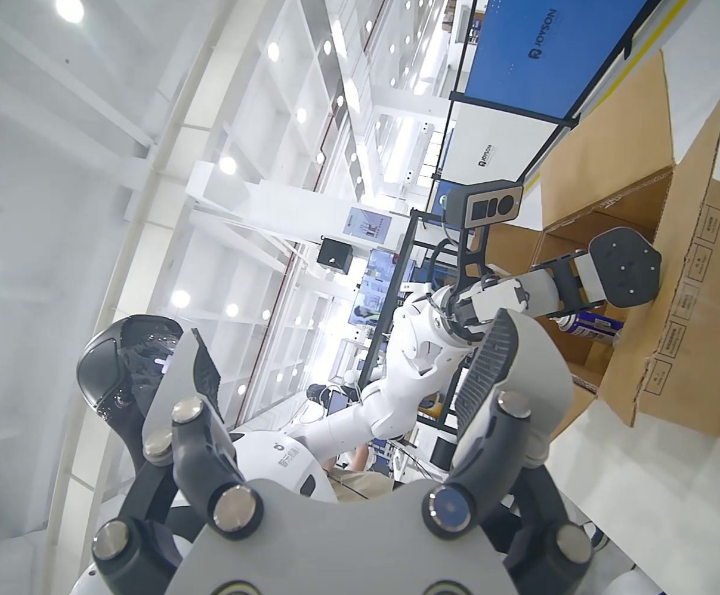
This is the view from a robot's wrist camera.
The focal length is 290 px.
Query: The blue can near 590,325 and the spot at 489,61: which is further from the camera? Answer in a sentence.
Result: The spot at 489,61 lies farther out.
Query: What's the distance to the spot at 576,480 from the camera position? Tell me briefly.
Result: 47.9 centimetres from the camera.
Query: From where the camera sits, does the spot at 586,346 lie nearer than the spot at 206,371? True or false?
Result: False.
